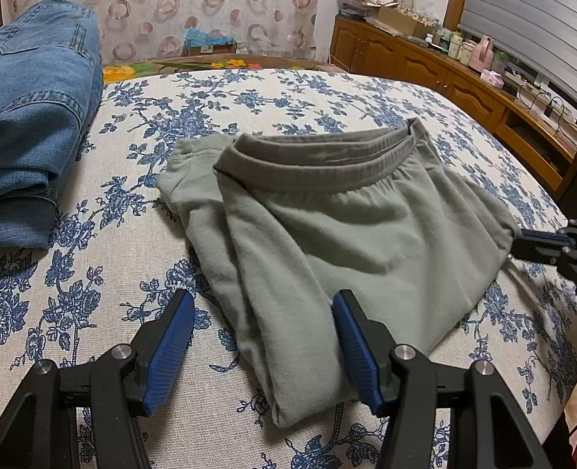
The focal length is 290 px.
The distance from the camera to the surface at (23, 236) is 104 millimetres.
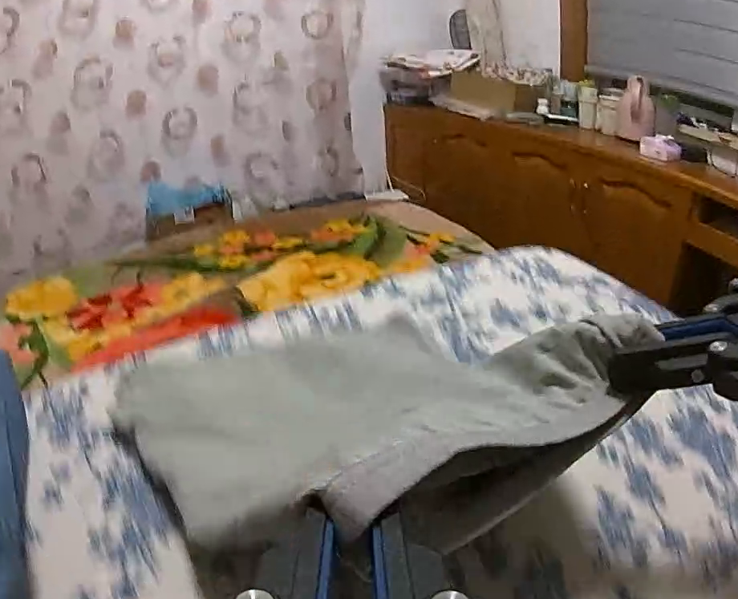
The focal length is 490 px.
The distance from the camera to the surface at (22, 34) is 1318 millimetres.
